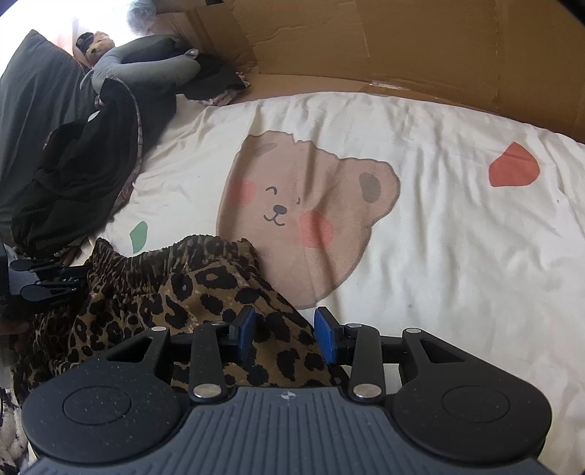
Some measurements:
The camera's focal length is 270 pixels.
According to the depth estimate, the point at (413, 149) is 26.1cm from the camera.
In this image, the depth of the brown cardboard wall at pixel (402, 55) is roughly 30.4cm.
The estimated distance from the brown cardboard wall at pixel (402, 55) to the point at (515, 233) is 30.2cm.
